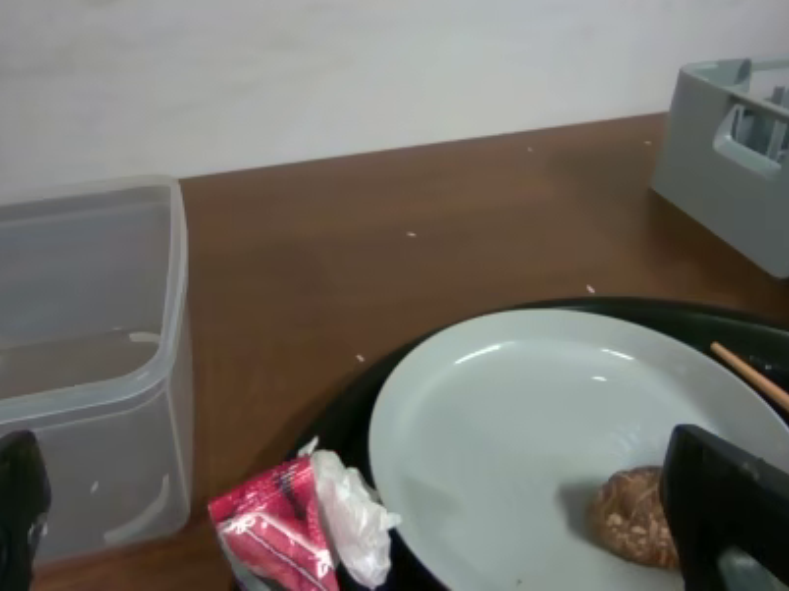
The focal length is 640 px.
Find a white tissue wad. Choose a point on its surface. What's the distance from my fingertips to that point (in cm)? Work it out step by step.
Where the fingertips would meet: at (353, 462), depth ≈ 9.5 cm
White tissue wad: at (360, 523), depth ≈ 23.4 cm
Ahead = object depth - fingertip depth = 23.4 - 9.5 = 13.9 cm
Right of the fingertips ≈ 0.1 cm
Down from the fingertips ≈ 7.2 cm
Distance = √(ahead² + right² + down²) = √(13.9² + 0.1² + 7.2²) = 15.7 cm
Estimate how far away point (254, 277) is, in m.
0.455
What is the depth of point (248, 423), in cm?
33.4
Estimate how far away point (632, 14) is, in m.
0.650
